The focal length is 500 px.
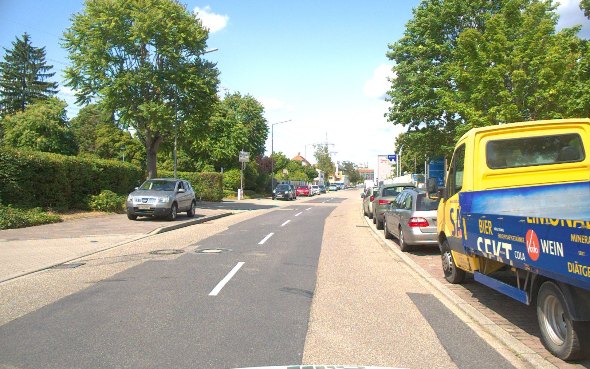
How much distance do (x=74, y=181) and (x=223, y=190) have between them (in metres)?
26.0

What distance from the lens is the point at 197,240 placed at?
1404 centimetres

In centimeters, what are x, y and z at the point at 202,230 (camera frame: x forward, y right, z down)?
(1739, -340, 162)

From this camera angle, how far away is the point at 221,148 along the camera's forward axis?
48.1 metres

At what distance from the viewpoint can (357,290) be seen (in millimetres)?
7534

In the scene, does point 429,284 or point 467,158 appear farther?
point 429,284

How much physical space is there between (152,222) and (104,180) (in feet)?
23.9

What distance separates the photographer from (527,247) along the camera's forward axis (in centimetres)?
489

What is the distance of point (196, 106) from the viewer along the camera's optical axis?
2851 centimetres

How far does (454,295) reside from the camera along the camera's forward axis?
23.7 ft

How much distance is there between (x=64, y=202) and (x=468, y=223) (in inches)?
732

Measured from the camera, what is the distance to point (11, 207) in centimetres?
1714

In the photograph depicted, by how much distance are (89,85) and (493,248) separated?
27.6 meters

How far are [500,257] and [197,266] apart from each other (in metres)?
5.66

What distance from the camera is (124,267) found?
9.36m

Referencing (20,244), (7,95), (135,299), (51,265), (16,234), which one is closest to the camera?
(135,299)

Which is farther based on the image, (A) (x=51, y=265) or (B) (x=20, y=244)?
(B) (x=20, y=244)

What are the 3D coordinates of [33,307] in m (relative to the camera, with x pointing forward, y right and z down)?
(6.32, -3.40, 1.53)

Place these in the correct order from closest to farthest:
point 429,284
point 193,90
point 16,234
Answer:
point 429,284, point 16,234, point 193,90

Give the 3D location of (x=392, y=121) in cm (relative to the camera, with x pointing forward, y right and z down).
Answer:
(2854, 534, -332)

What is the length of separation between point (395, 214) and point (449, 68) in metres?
10.4

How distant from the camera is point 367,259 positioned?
430 inches

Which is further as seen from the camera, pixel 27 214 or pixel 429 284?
pixel 27 214
